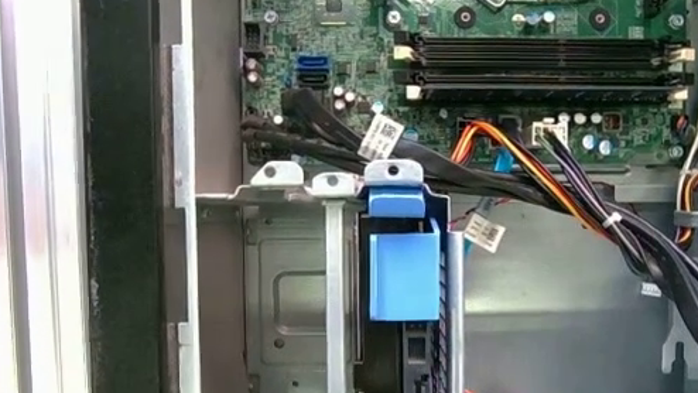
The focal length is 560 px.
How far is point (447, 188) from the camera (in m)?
0.250
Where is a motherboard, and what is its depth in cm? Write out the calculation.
Position in the image: (526, 10)
Opposite edges: (245, 28), (685, 28)
Apparent size = 685 − 245 = 440 px
Actual size ≈ 24.1 cm
Depth = focal length × actual size / apparent size = 560 × 24.1 / 440 = 30.7 cm
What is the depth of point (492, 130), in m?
0.268
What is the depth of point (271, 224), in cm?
31.6
